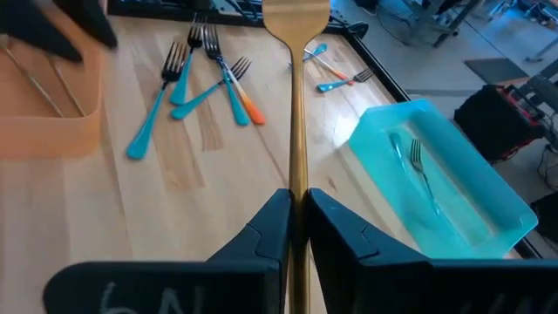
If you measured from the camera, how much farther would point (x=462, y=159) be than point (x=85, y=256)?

240 mm

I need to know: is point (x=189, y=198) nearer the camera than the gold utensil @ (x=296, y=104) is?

no

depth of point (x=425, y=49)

3263 mm

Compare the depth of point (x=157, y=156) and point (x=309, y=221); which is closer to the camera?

point (x=309, y=221)

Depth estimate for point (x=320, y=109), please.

493 mm

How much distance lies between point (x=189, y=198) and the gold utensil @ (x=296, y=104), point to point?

236 mm

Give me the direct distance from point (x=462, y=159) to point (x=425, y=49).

3338 mm

